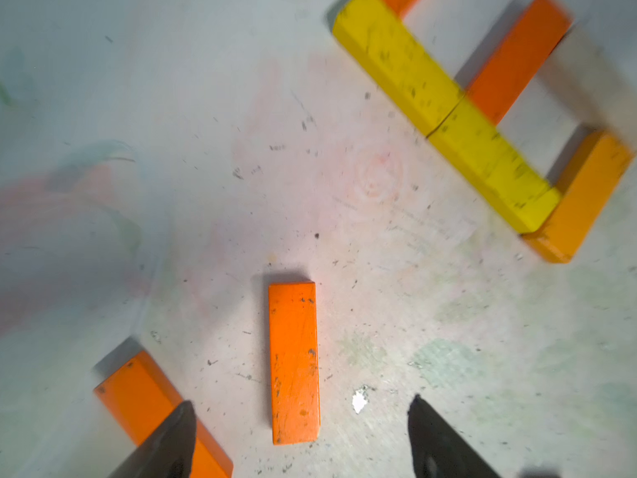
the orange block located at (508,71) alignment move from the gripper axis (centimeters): right 12.9 and up 9.9
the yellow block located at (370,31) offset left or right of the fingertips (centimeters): right 4.0
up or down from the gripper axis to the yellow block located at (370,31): up
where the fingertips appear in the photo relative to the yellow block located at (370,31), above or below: below
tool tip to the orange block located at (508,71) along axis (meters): 0.139
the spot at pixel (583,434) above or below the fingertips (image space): below
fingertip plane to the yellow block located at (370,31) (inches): 5.5
